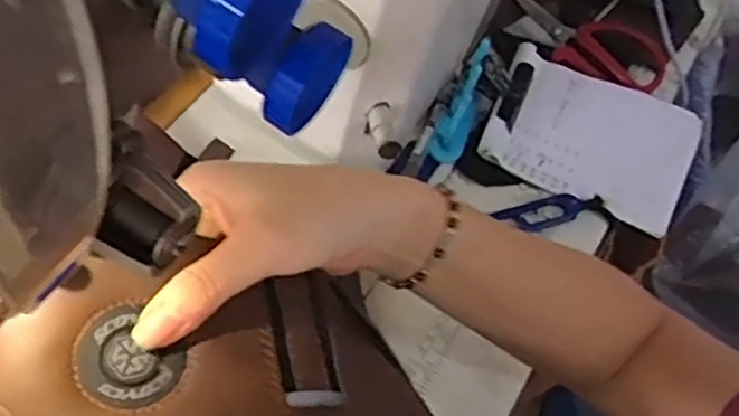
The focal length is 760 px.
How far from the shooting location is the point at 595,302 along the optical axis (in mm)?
416

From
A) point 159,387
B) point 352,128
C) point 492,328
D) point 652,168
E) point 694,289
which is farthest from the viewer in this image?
point 694,289

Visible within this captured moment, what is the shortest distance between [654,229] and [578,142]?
80 millimetres

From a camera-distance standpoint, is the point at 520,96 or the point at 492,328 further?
the point at 520,96

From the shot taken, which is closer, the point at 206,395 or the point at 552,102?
the point at 206,395

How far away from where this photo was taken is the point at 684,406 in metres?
0.378

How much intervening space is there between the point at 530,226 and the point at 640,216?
77 millimetres

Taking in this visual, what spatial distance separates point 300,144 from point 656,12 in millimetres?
288

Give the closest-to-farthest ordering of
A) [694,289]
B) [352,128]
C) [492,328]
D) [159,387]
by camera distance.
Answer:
[159,387], [492,328], [352,128], [694,289]

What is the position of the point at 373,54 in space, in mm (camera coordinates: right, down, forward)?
(2, -84, 412)

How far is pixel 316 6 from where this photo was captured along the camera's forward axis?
40.1 cm

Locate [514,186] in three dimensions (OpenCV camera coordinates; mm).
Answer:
(103, -15, 536)

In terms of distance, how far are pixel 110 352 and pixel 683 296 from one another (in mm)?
486

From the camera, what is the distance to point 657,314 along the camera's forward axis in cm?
43.5

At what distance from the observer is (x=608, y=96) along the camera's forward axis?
0.555 metres

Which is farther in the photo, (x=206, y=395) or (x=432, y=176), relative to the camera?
(x=432, y=176)

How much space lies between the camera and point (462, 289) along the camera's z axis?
37.3cm

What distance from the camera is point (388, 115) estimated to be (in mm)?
461

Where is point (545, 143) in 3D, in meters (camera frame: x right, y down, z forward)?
(0.125, -0.046, 0.543)

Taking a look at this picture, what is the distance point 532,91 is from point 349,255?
0.932ft

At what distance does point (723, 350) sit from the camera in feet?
1.327

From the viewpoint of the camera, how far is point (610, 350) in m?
0.427

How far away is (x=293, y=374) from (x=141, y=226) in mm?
151
